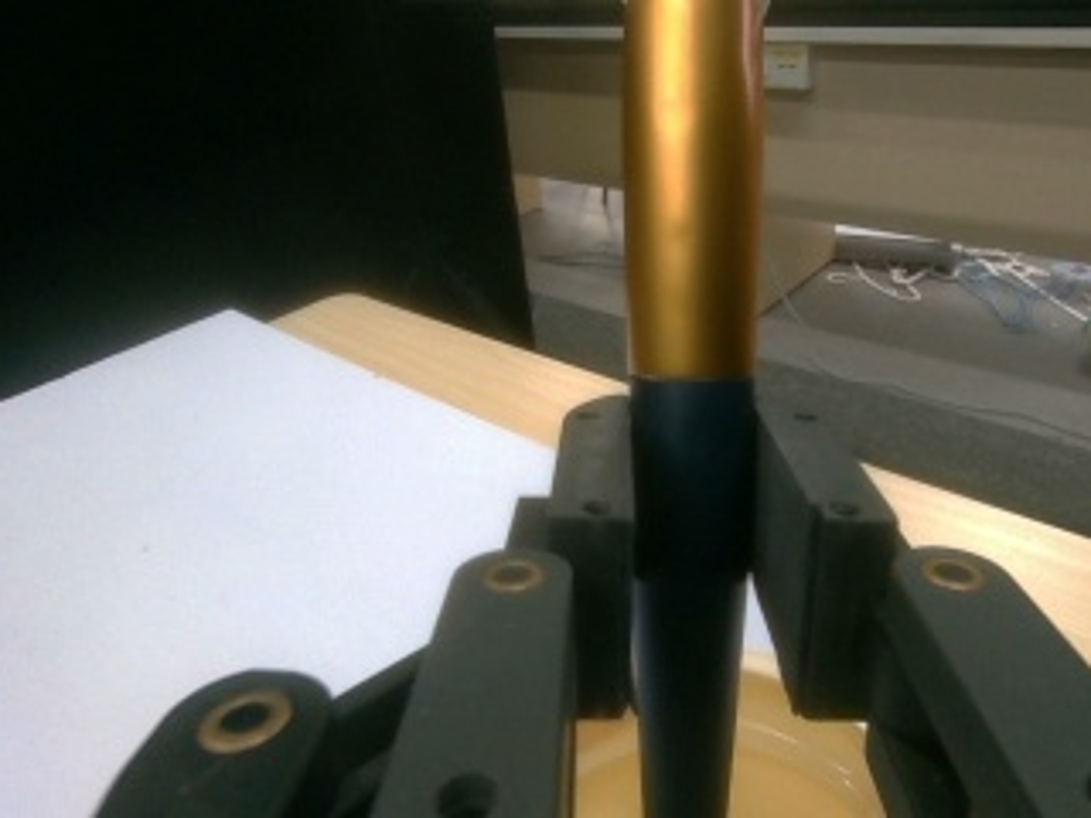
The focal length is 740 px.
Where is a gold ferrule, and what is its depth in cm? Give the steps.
Location: (693, 39)
Endpoints: (625, 189), (758, 189)
Apparent size = 758 − 625 = 133 px
Real size ≈ 1.5 cm
Depth = focal length × real size ÷ apparent size = 740 × 1.5 ÷ 133 = 8.3 cm
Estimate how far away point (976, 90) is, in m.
1.374
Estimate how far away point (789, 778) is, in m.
0.231
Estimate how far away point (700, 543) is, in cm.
9.0
